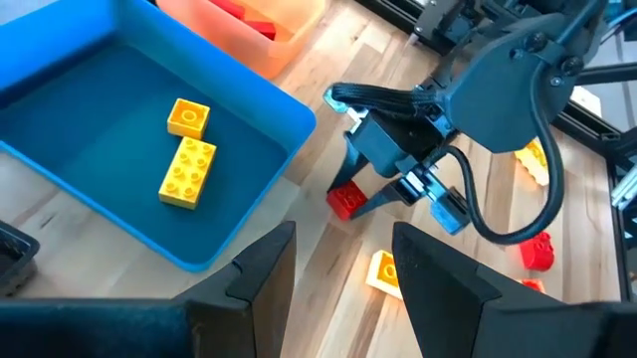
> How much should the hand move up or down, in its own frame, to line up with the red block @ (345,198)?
3.1 in down.
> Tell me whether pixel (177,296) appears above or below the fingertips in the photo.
Below.
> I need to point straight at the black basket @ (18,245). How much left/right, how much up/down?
8.6 in left, 2.4 in down.
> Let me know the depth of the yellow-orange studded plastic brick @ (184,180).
11.6 in.
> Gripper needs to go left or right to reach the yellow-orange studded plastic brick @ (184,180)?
Left.
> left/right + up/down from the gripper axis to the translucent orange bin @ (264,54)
3.0 in left, 2.7 in up.
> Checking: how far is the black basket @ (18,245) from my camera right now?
8.6 in.
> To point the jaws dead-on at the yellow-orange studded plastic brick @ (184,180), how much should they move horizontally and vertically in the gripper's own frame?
5.3 in left, 1.7 in down.
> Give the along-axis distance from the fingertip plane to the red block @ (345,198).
8.7 in.
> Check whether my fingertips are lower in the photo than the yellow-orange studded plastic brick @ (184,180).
Yes.
